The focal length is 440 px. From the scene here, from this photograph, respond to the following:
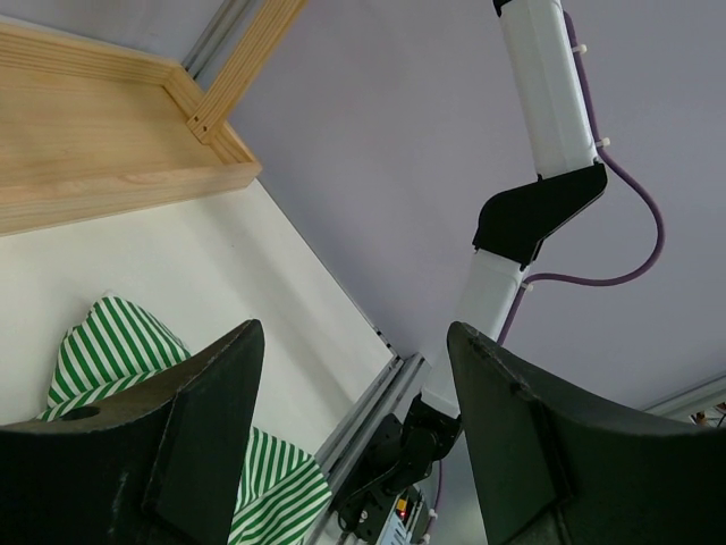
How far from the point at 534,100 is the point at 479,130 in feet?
1.017

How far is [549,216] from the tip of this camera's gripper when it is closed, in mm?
337

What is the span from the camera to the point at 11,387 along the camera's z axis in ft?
1.126

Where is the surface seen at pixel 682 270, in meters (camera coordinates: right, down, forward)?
(0.496, -0.009, 0.683)

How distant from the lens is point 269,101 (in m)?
0.840

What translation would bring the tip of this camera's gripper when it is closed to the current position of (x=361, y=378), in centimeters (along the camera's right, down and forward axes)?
(-0.3, 13.9, 54.0)

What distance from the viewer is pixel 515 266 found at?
45.4 centimetres

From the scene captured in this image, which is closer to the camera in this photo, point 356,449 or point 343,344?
point 356,449

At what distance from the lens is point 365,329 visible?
0.782 m

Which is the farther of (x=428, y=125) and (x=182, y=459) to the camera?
(x=428, y=125)

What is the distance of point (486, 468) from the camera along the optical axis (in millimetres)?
107

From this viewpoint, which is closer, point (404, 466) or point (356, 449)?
point (404, 466)

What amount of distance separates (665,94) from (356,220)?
1.710 ft

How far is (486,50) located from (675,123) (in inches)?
11.79

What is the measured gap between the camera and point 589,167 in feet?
1.326

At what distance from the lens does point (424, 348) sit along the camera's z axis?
2.843 ft

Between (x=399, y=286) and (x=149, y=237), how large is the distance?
18.09 inches

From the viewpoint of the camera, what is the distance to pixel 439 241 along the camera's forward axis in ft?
2.629

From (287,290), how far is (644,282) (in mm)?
571

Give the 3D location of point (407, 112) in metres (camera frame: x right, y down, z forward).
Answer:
(0.074, -0.282, 0.761)

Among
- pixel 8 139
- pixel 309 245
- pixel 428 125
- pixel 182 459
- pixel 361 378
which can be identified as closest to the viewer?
pixel 182 459

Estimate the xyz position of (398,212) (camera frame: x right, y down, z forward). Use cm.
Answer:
(6.2, -11.7, 81.2)

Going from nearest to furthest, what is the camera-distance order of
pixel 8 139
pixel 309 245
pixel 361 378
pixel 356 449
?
pixel 8 139, pixel 356 449, pixel 361 378, pixel 309 245

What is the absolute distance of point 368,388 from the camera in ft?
2.260

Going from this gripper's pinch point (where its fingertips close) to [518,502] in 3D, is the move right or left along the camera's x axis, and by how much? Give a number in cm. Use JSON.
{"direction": "right", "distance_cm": 3.2}

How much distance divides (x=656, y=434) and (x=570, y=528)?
0.110 feet

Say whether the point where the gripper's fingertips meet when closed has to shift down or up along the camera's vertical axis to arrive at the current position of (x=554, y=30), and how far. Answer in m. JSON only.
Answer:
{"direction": "up", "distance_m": 0.249}
